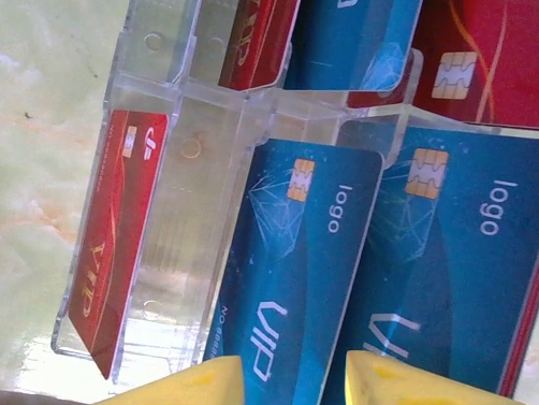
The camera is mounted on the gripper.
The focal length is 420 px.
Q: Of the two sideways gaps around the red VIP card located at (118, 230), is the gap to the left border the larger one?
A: no
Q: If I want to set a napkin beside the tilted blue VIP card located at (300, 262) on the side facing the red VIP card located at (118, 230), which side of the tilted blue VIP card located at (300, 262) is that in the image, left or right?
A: left
